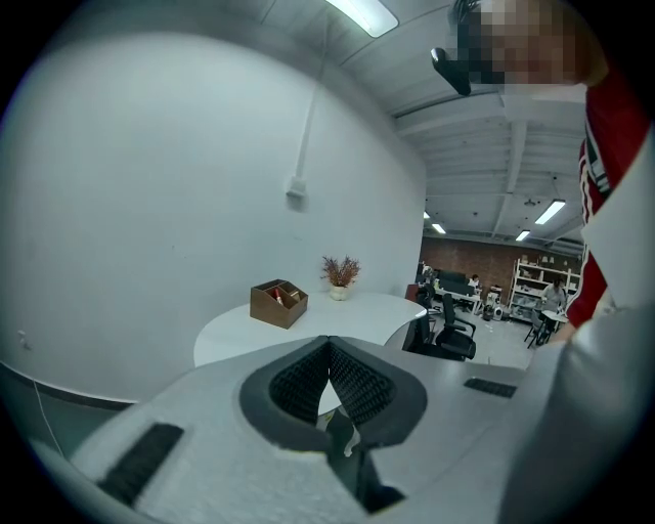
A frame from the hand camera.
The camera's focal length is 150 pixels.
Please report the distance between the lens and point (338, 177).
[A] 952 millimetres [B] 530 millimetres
A
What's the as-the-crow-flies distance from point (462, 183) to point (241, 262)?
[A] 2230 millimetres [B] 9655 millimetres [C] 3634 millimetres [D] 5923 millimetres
C
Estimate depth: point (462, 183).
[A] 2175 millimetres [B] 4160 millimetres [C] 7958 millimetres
A
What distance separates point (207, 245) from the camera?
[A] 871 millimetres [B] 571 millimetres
B
